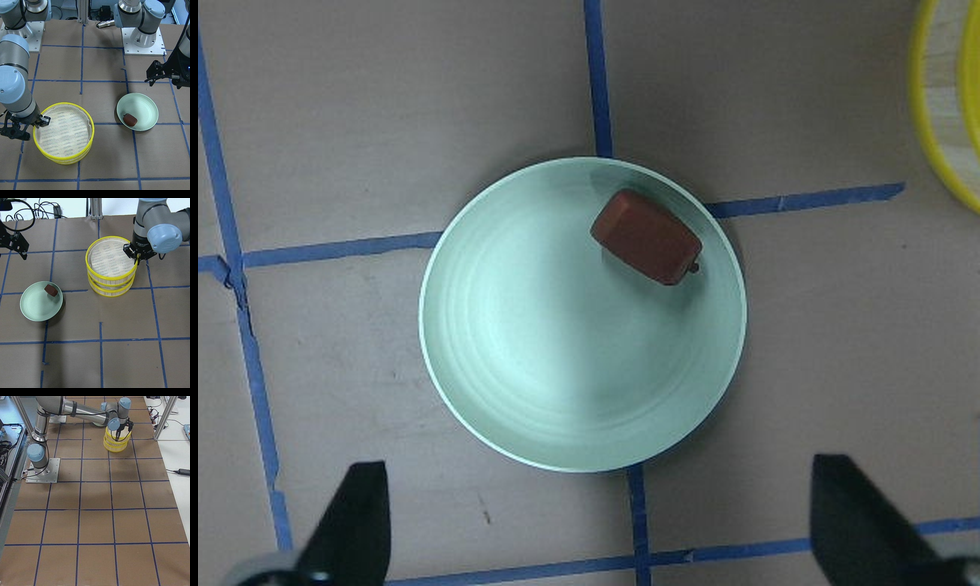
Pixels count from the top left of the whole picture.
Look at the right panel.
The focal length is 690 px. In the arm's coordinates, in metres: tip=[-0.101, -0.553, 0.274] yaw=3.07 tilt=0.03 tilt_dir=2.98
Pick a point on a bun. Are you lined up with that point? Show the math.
Bun: pixel (645, 238)
Spot straight below the gripper: (553, 270)
Error right in the image: about 0.051 m
Error up in the image: about 0.025 m
Image right, in the arm's axes = (cos(yaw), sin(yaw)) = (cos(3.07), sin(3.07)) = (-0.997, 0.072)
Image up, in the arm's axes = (-sin(yaw), cos(yaw)) = (-0.072, -0.997)
Move = error right * image right + error up * image up = 0.051 * (-0.997, 0.072) + 0.025 * (-0.072, -0.997) = (-0.053, -0.021) m
Goal = tip + move = (-0.101, -0.553) + (-0.053, -0.021) = (-0.154, -0.574) m
Length of the move = sqrt((-0.053)^2 + (-0.021)^2) = 0.057 m
Lined up (within 0.02 m)? 0.057 >= 0.02, so no
